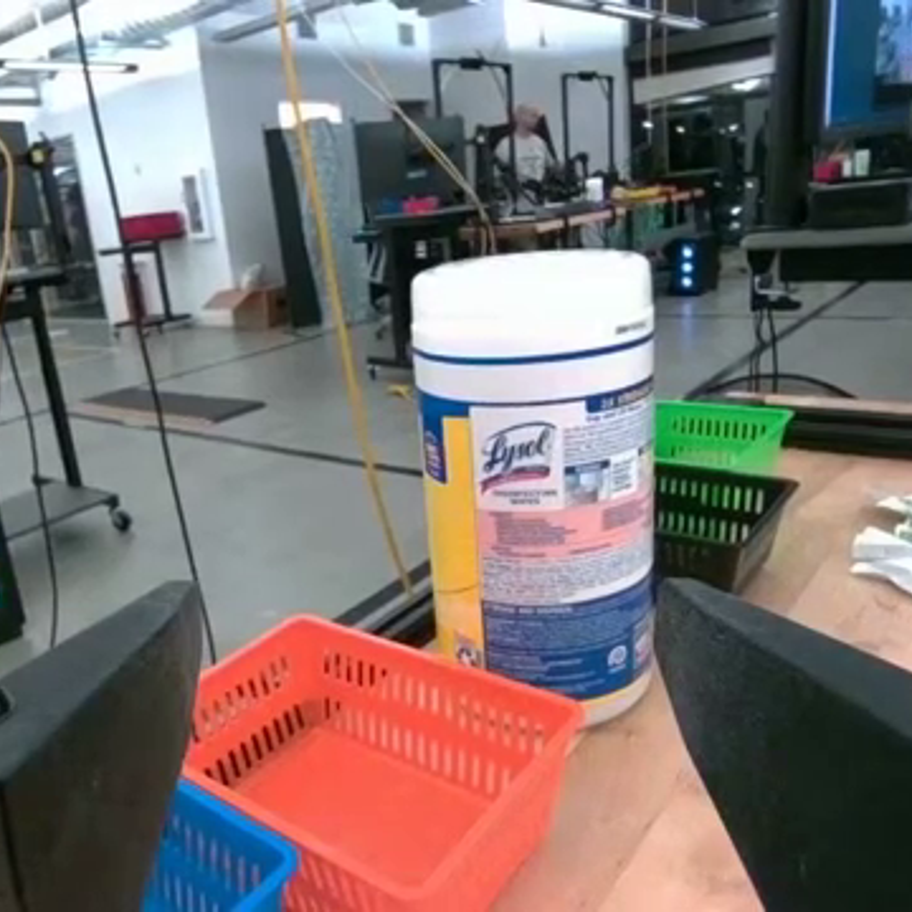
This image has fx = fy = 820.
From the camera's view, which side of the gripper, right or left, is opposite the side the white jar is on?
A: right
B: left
B: left
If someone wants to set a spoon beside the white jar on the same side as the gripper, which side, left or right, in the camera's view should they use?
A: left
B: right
A: left
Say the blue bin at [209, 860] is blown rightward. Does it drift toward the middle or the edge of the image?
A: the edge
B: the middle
B: the middle
